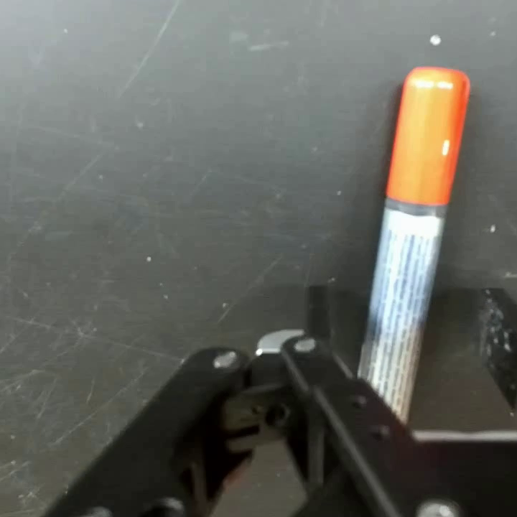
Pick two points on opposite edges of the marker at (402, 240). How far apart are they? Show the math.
Real span ≈ 1.8 cm
Opposite edges: (379, 236), (439, 247)
Apparent span = √((439 − 379)² + (247 − 236)²) = 61 px
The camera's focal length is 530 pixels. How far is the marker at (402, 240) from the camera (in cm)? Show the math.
Distance = focal length × real span / apparent span = 530 × 1.8 / 61 = 15.6 cm
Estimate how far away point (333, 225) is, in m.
0.169
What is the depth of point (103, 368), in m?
0.189
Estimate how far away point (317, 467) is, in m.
0.105
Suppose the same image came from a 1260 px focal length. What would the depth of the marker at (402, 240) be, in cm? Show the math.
Distance = focal length × real span / apparent span = 1260 × 1.8 / 61 = 37.2 cm
